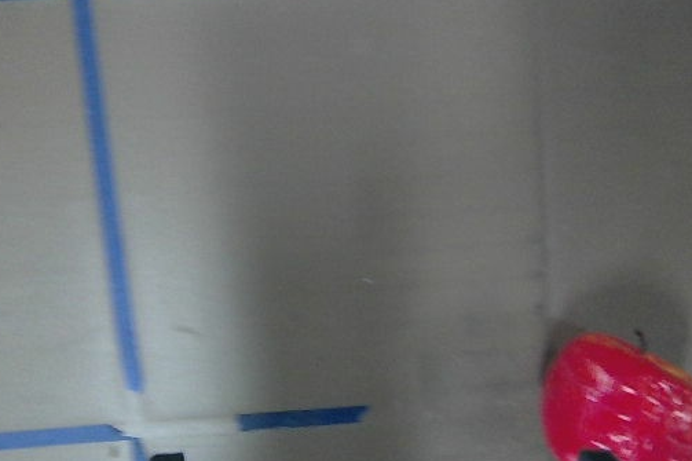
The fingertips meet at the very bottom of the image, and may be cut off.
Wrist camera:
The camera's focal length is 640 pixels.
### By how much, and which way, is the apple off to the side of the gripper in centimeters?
right 12.7 cm

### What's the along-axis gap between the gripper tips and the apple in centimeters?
15.5 cm

